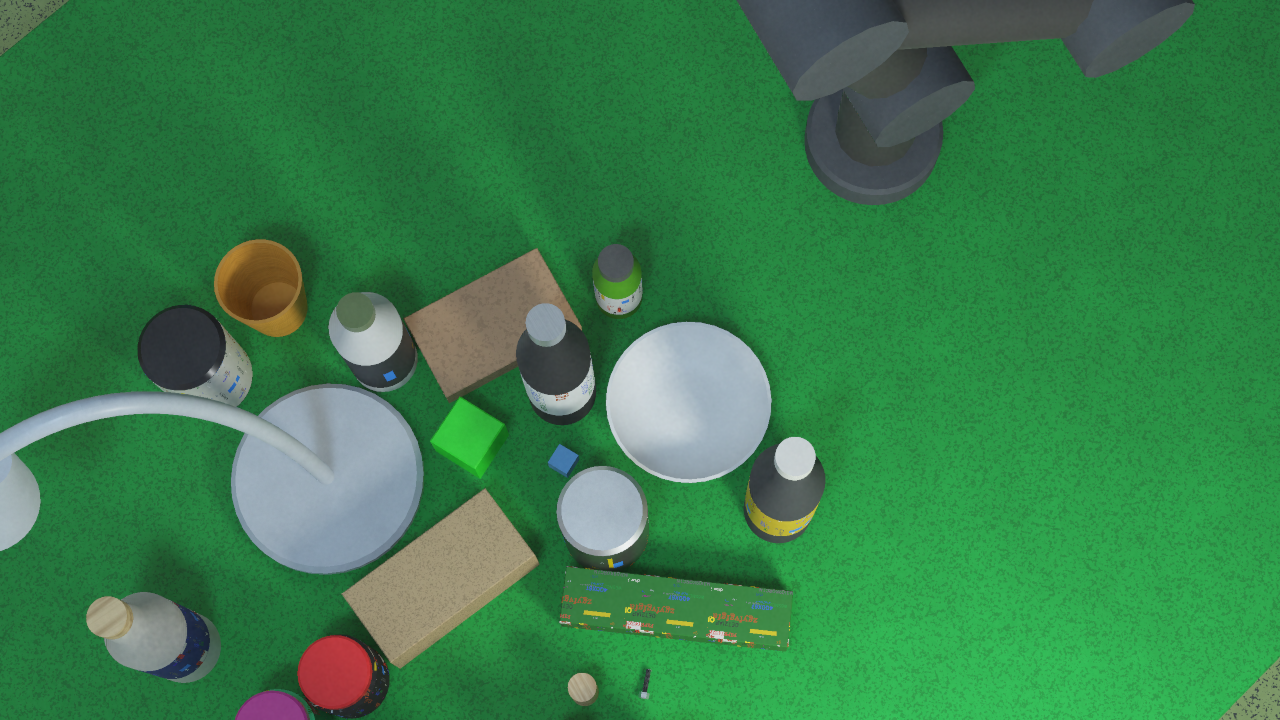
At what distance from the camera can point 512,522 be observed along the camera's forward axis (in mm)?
1608

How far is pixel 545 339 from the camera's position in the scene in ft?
4.622

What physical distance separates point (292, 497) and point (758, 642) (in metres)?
0.419

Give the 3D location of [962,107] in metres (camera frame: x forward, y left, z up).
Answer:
(1.697, -0.296, 0.232)

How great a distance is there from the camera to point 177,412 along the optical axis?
1.257 m

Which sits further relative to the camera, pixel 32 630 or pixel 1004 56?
pixel 1004 56

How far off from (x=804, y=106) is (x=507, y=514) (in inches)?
18.21

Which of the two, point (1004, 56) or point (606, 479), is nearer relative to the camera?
point (606, 479)

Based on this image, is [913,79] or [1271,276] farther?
[1271,276]

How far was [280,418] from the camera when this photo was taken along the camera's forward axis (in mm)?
1616

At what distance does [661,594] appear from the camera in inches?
61.09

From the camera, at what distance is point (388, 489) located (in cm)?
159.8

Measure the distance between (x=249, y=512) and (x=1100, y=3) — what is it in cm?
81.6

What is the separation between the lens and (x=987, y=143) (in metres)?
1.688

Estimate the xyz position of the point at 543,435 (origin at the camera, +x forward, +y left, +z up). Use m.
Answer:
(1.626, 0.085, -0.066)

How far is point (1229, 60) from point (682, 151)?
0.512m

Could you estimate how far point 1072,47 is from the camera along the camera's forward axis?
54.53 inches
